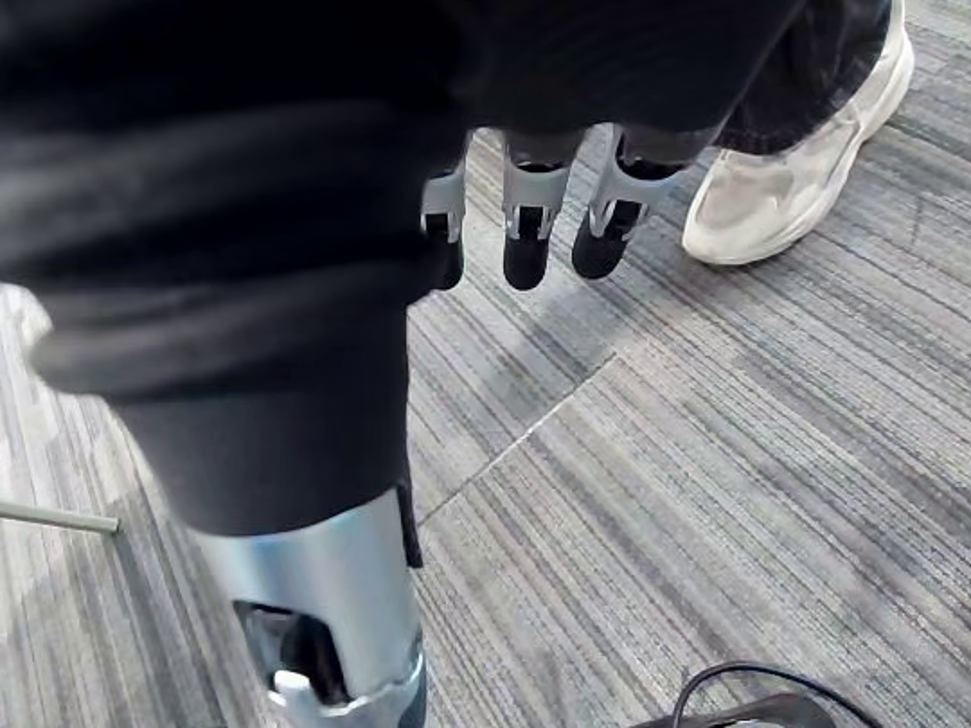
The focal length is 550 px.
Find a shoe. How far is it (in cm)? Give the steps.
Location: (756, 204)
Edge pixels: (698, 257), (911, 49)
Apparent size = sqrt((911 - 698)^2 + (257 - 49)^2) = 298 px
Real size: about 27.1 cm
Distance = focal length * real size / apparent size = 550 * 27.1 / 298 = 50.0 cm
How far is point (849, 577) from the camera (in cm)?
40.4
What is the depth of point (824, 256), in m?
0.489
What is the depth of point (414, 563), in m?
0.082
